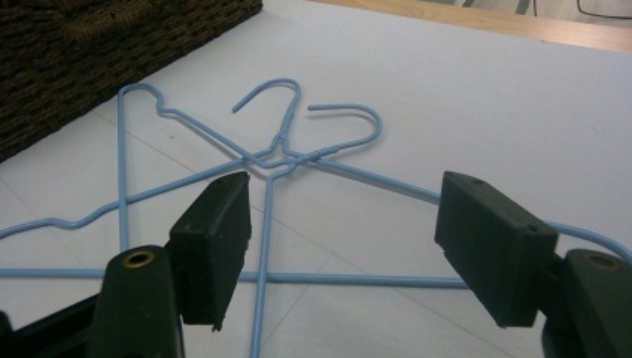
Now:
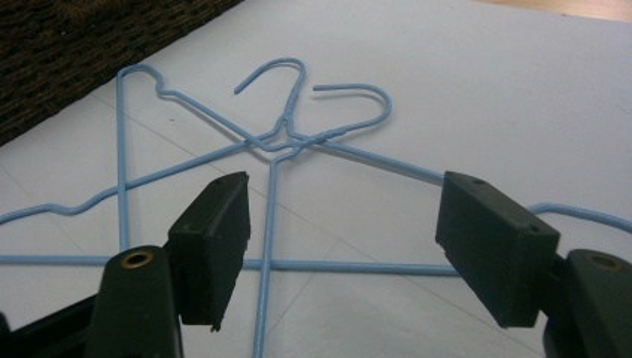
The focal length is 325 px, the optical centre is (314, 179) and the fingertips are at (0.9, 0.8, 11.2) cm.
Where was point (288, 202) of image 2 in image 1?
[283, 217]
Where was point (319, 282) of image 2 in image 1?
[313, 294]
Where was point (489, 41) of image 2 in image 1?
[474, 64]
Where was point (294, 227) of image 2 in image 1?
[289, 241]
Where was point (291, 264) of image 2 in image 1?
[286, 276]
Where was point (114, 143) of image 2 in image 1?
[115, 159]
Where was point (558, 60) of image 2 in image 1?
[538, 83]
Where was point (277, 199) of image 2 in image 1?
[273, 214]
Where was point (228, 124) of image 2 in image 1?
[227, 142]
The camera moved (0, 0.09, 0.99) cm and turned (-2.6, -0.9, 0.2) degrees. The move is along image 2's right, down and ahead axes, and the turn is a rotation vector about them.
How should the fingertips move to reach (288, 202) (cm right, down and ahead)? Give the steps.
Match in image 1: (283, 217)
Lens distortion: small
Without the rotation = (283, 217) rotated by (2.6, 0.9, -0.2) degrees = (288, 202)
Shift in x = 288 − 288 = 0 px, too small to triangulate
Depth by eye ≈ 20.1 cm
Right of the camera = (x − centre x) × depth ÷ focal length = (288 − 314) × 20.1 ÷ 325 = -1.6 cm
Down from the camera = (y − centre y) × depth ÷ focal length = (202 − 179) × 20.1 ÷ 325 = 1.4 cm
From the fingertips = (right, down, depth) − fingertips = (-1.6, 1.4, 20.1) − (0.9, 0.8, 11.2) = (-2.5, 0.6, 8.9) cm
Would the fingertips close on that exact spot? no
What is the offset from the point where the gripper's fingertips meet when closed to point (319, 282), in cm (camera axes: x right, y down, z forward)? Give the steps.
Match in image 1: (313, 294)
Lens distortion: small
Without the rotation = (313, 294) rotated by (2.6, 0.9, -0.2) degrees = (318, 278)
Shift in y = 278 − 282 = -4 px, too small to triangulate
Depth by eye ≈ 16.7 cm
Right of the camera = (x − centre x) × depth ÷ focal length = (319 − 314) × 16.7 ÷ 325 = 0.3 cm
Down from the camera = (y − centre y) × depth ÷ focal length = (282 − 179) × 16.7 ÷ 325 = 5.3 cm
From the fingertips = (right, down, depth) − fingertips = (0.3, 5.3, 16.7) − (0.9, 0.8, 11.2) = (-0.6, 4.5, 5.5) cm
Would the fingertips close on that exact spot? no
